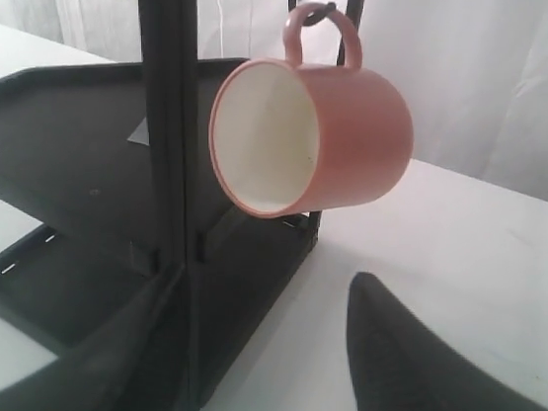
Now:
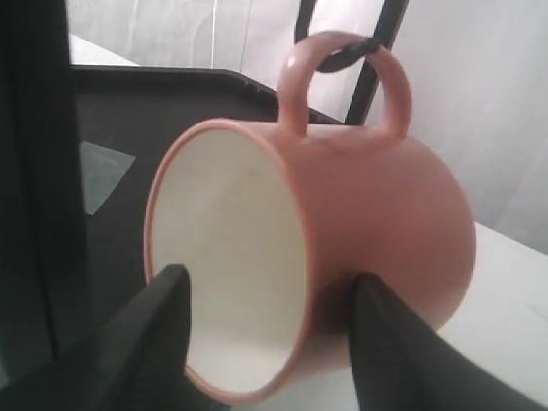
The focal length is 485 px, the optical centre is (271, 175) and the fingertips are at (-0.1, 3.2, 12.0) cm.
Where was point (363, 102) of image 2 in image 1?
[342, 60]
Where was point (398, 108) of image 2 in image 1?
[353, 51]
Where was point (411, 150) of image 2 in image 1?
[366, 75]
